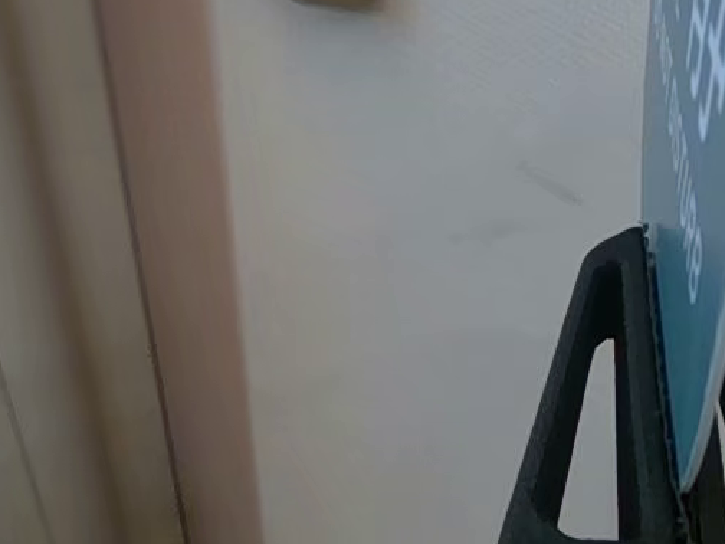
(1) Which one is closer up, the point at x=286, y=320 or the sign near x=722, y=95?
Solution: The sign near x=722, y=95
(2) Next, the distance between the sign near x=722, y=95 and the point at x=286, y=320. (in centimetres)
Solution: About 27.9cm
(3) Depth estimate for the point at x=407, y=125, please. (in centimetres)
Solution: About 22.5cm
(4) Which is closest to the camera between the point at x=97, y=166 and the point at x=325, y=465?
Solution: The point at x=325, y=465
(5) Distance of the point at x=16, y=105 from the lens? (in centimetres)
Solution: About 64.0cm
(6) I'd like the distance from the camera to the point at x=23, y=154. (in centimetres)
Solution: About 65.6cm
